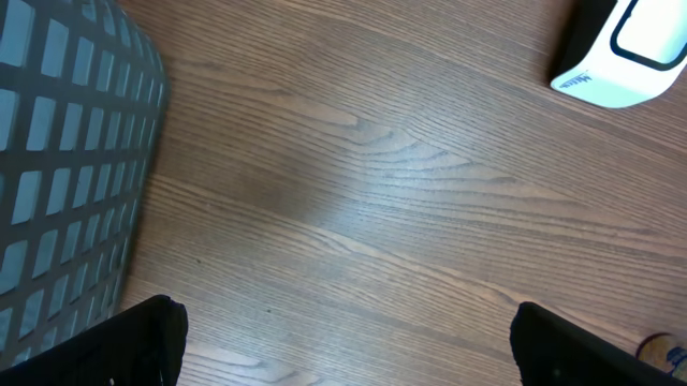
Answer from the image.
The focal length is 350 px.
Query: How far in front of the tool tip does the grey basket at (x=84, y=80) sit along the gripper's pointing direction, ignoring sideways offset, in centimetres?
Result: 12.4 cm along the approach axis.
Query: I need to line up with the grey basket at (x=84, y=80). How far sideways, in centimetres?
Result: About 14.1 cm left, I think.
Query: Do the fingers need to come up or go down in the wrist cam's view to aim at the grey basket at (x=84, y=80)?
Result: It's up.
